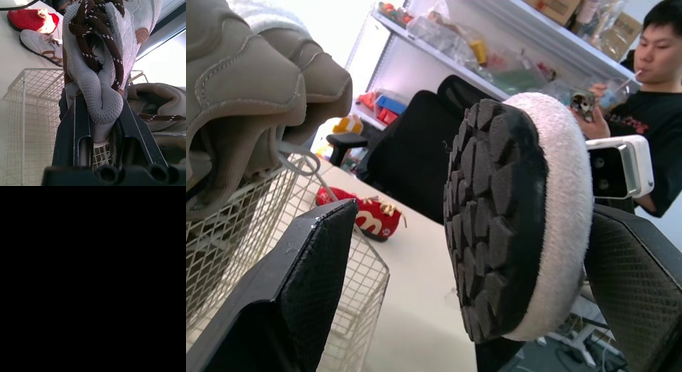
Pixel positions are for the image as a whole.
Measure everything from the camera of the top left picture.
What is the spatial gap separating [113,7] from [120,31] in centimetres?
1.2

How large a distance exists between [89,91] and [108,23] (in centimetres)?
3.4

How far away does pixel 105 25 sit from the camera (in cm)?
7.4

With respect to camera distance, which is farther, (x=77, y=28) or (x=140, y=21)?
(x=140, y=21)

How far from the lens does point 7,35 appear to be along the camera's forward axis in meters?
0.406

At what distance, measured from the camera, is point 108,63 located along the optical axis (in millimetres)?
75

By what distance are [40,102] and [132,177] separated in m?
0.362

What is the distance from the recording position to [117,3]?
78mm

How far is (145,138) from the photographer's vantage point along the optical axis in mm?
62

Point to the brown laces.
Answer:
(107, 36)

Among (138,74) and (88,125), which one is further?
(138,74)

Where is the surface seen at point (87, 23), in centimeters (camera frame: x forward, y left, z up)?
(7.2, 0.3, 3.2)

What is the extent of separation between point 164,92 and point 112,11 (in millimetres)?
165

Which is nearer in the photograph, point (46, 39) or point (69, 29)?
point (69, 29)

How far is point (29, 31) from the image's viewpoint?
1.400ft

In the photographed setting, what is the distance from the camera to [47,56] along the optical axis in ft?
1.510

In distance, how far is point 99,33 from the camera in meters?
0.071

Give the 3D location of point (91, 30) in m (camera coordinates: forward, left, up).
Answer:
(0.072, 0.001, 0.028)
